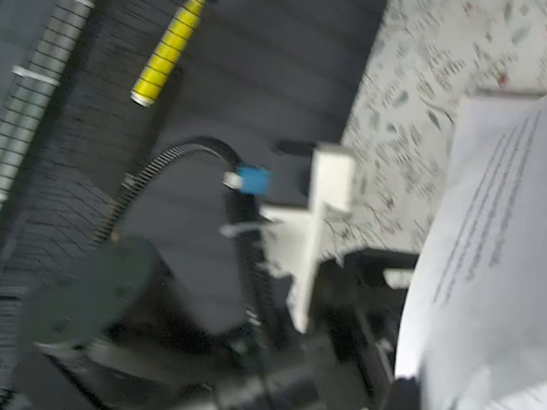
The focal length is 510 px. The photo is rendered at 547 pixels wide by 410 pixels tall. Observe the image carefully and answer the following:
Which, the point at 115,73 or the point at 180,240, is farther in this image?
the point at 180,240

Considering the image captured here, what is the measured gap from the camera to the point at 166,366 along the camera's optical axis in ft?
0.92

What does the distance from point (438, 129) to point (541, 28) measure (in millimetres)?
162

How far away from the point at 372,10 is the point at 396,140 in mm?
257

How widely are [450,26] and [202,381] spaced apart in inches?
18.89

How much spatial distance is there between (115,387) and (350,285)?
11.6 centimetres

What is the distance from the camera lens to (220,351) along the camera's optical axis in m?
0.31

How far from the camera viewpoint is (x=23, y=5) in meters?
0.61

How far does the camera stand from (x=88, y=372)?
277mm

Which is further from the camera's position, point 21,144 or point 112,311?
point 21,144

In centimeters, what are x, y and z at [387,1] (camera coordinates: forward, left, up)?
(78.3, -18.1, 31.2)

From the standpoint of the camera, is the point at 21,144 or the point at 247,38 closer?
the point at 21,144

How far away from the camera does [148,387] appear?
0.948 feet

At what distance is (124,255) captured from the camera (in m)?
0.29

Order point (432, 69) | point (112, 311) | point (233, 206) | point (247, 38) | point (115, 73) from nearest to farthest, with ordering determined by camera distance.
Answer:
point (112, 311) < point (233, 206) < point (432, 69) < point (115, 73) < point (247, 38)

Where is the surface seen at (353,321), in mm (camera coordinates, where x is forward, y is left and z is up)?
(275, -44, -56)

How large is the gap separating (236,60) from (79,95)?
0.617ft

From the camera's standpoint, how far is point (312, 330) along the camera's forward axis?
0.28m

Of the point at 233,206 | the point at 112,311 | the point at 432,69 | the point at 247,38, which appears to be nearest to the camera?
the point at 112,311

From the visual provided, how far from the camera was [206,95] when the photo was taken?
0.72 m

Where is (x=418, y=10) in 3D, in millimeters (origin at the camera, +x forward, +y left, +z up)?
(660, -197, 255)

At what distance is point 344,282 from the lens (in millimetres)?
297

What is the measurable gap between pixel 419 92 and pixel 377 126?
8.3cm
